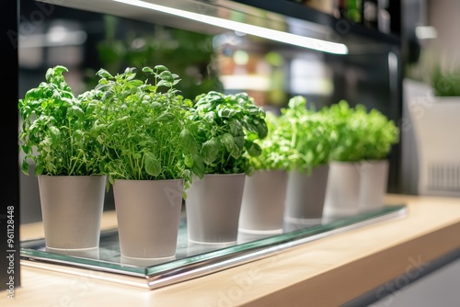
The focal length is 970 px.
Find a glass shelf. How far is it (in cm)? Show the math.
Pixel: (189, 252)
Endpoints: (26, 266), (404, 213)
Apparent span = √((404 − 26)² + (266 − 213)²) = 382 px
Physical span ≈ 64.5 cm
Depth = focal length × physical span / apparent span = 970 × 64.5 / 382 = 163.8 cm
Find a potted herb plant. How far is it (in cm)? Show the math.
Pixel: (145, 157)
Endpoints: (132, 67), (153, 256)
Apparent span = √((153 − 132)² + (256 − 67)²) = 190 px
Physical span ≈ 31.5 cm
Depth = focal length × physical span / apparent span = 970 × 31.5 / 190 = 160.8 cm
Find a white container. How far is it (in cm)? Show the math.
Pixel: (148, 217)
Endpoints: (147, 258), (149, 180)
Apparent span = √((149 − 147)² + (258 − 180)²) = 78 px
Physical span ≈ 12.9 cm
Depth = focal length × physical span / apparent span = 970 × 12.9 / 78 = 160.4 cm
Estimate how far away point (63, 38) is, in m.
2.073
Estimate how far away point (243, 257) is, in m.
1.707
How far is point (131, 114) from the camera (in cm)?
159.4
